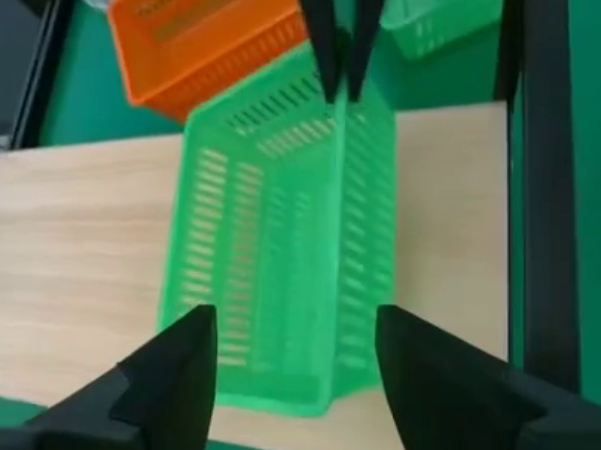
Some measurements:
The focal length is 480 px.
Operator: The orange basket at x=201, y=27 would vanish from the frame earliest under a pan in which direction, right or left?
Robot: right
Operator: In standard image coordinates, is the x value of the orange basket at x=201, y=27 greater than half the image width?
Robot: no
